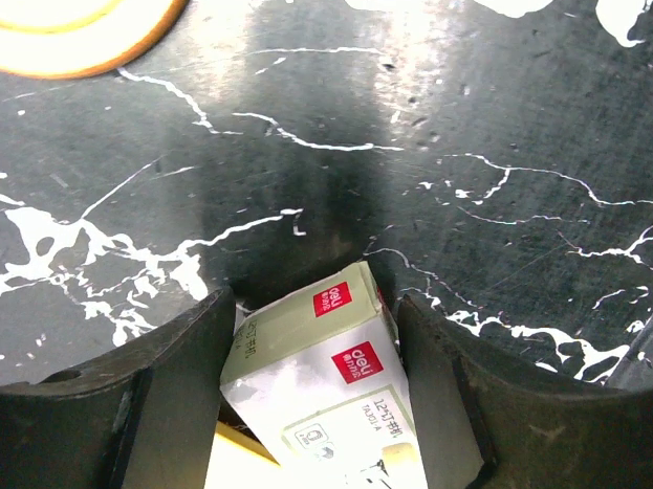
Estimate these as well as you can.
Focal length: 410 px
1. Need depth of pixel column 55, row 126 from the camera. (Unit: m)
roughly 0.122 m
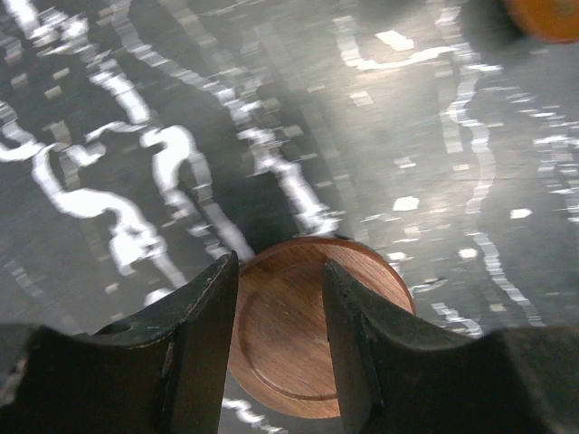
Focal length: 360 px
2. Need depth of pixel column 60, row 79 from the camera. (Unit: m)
roughly 0.142 m
